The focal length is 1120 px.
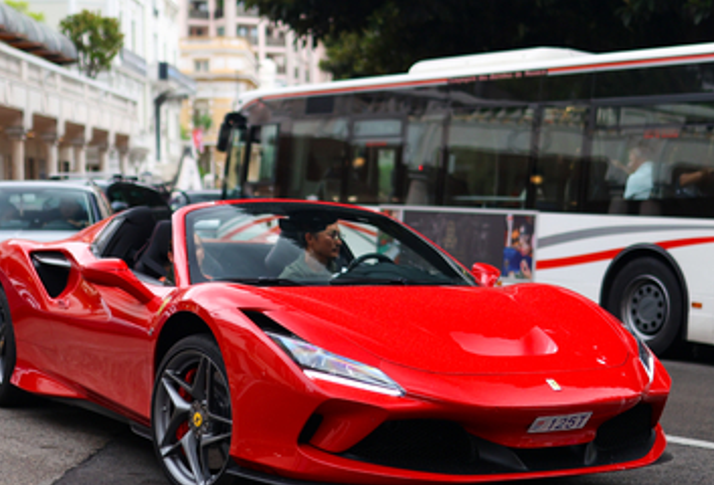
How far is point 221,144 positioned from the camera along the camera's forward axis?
15.7 meters

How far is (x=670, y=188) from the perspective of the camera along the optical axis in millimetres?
10286

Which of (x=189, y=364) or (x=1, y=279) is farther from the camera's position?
(x=1, y=279)

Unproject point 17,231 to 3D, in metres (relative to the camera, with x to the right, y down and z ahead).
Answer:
(-3.19, -0.11, 10.56)

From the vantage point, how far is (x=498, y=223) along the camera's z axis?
39.3ft

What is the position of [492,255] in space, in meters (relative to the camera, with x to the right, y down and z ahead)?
(1.46, 0.14, 11.99)

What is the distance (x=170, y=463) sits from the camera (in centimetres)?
483

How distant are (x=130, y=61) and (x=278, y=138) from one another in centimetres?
5601

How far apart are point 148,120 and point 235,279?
245 feet

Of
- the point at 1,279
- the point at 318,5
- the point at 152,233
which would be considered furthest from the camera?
the point at 318,5

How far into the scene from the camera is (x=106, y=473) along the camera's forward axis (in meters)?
5.26

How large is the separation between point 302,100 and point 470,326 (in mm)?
10455

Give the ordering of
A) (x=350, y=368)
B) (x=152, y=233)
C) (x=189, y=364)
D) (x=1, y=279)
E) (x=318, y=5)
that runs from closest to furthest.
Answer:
(x=350, y=368)
(x=189, y=364)
(x=152, y=233)
(x=1, y=279)
(x=318, y=5)

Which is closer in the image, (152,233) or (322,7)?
(152,233)

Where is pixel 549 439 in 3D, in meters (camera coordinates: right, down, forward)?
(0.70, 0.72, 4.06)

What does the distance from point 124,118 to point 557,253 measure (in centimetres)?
4771

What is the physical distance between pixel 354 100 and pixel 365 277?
349 inches

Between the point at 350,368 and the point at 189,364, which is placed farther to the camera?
the point at 189,364

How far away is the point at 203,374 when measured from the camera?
462 centimetres

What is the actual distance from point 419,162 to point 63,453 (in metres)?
7.79

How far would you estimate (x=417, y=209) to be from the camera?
12944 millimetres

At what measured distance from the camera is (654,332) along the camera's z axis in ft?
33.6

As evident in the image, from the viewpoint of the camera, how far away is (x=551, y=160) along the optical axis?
1148cm
